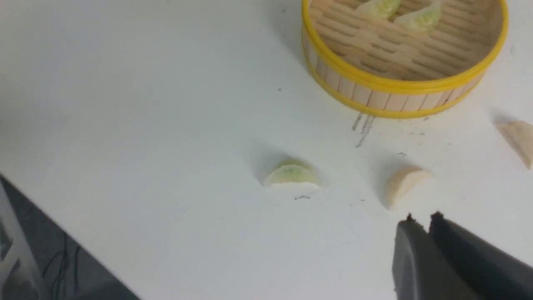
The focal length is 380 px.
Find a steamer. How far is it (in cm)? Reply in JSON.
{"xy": [395, 86], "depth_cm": 37.9}
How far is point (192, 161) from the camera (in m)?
0.430
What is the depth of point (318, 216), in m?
0.397
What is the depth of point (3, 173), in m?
0.445
